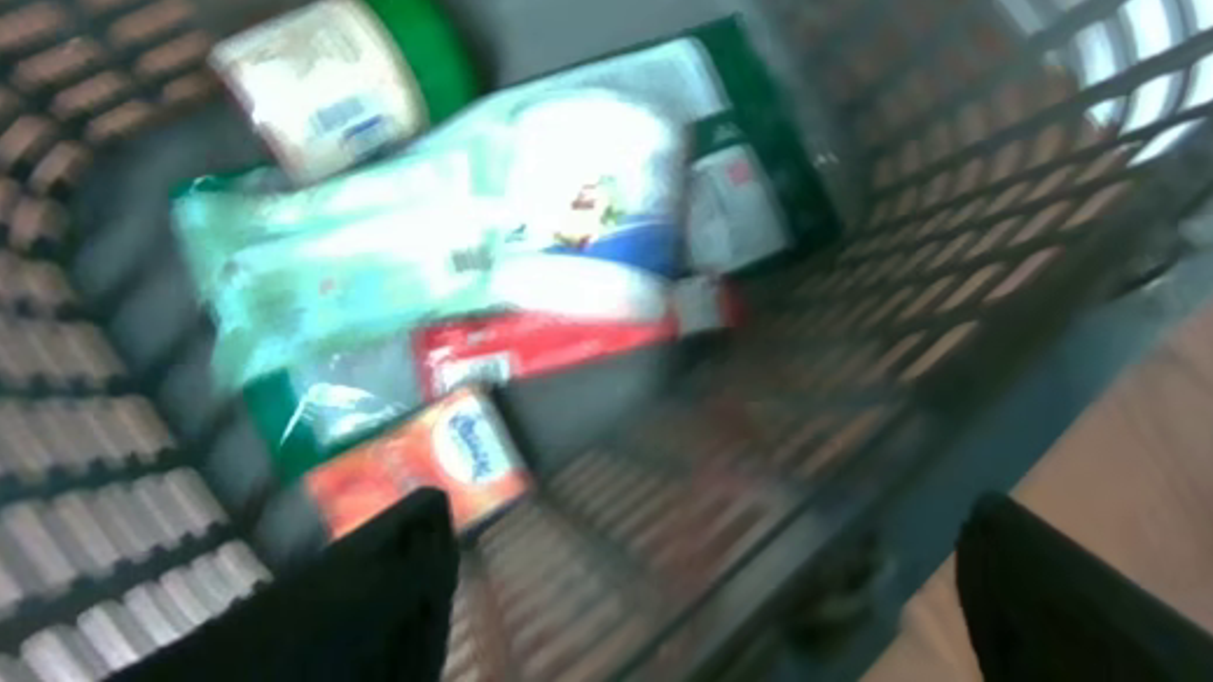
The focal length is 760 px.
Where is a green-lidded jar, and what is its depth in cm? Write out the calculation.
Location: (351, 71)
Endpoints: (252, 119), (454, 25)
Span in the image = sqrt((454 - 252)^2 + (119 - 25)^2) = 223 px
True span ≈ 9.0 cm
Depth = focal length * true span / span in the image = 760 * 9.0 / 223 = 30.7 cm
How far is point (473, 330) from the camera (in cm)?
34.3
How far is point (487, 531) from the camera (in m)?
0.33
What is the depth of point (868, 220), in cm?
41.6
